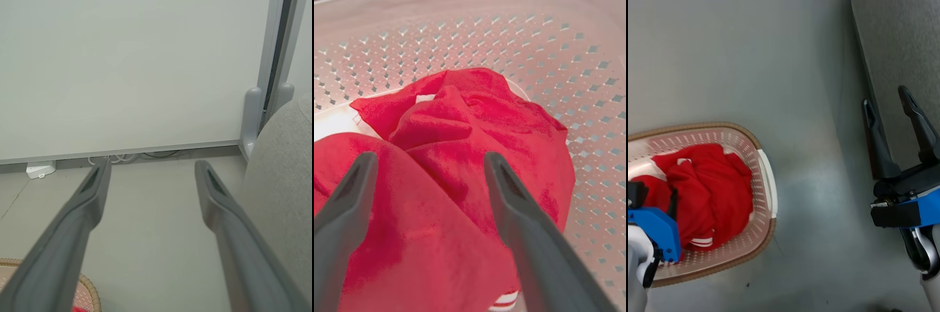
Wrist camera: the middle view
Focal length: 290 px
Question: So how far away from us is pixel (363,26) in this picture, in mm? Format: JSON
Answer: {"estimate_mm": 159}

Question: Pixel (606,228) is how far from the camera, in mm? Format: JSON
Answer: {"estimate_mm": 233}

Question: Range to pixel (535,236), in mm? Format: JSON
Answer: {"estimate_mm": 71}

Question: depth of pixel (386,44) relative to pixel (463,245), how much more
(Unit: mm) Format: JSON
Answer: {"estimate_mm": 47}

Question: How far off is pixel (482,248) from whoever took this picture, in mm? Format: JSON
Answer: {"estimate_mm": 141}

